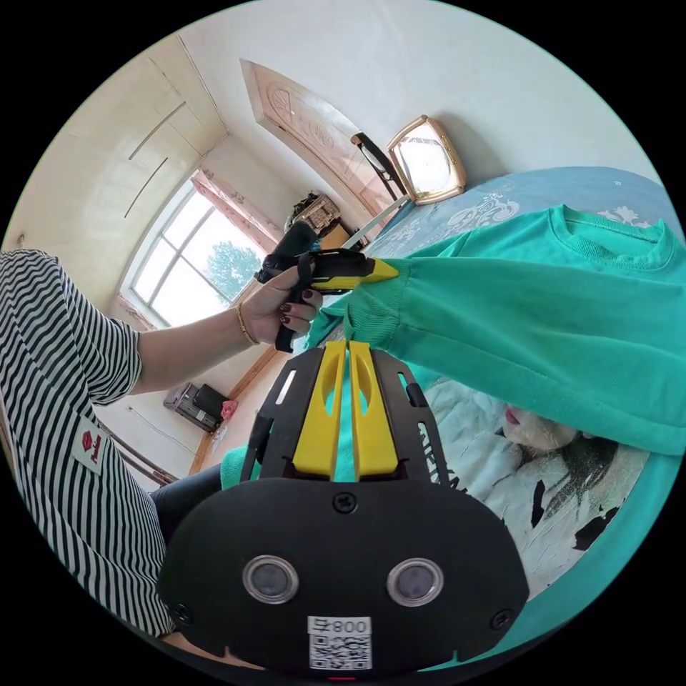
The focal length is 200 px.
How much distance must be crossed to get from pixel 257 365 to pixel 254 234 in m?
2.847

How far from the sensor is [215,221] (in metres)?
3.043

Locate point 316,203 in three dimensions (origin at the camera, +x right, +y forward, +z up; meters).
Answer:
(-0.435, 2.428, 2.089)

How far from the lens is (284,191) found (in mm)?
3089

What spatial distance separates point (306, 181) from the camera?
95.74 inches

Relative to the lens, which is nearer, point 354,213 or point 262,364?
point 354,213

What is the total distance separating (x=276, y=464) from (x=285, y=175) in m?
4.285

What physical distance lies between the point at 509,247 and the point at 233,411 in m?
4.891

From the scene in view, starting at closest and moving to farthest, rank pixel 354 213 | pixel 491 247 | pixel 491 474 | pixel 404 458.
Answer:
1. pixel 404 458
2. pixel 491 474
3. pixel 491 247
4. pixel 354 213

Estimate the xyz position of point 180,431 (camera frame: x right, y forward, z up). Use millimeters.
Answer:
(-3758, 3350, -1897)

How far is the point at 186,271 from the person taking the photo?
3369 mm

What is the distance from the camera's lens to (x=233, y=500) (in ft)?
0.133

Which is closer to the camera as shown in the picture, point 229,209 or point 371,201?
point 371,201

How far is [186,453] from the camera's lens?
320.6 centimetres

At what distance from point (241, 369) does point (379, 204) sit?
4.321 m

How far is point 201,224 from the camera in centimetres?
298.8

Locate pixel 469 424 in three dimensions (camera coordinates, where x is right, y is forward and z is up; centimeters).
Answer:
(15.3, 21.0, -9.4)

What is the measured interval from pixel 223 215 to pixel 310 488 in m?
4.695

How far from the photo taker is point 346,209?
2433 mm

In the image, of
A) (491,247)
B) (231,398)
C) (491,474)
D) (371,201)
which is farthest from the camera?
(231,398)

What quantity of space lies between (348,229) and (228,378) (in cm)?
421.8

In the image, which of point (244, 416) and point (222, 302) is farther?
point (222, 302)

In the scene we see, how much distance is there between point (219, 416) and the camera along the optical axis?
3.999m
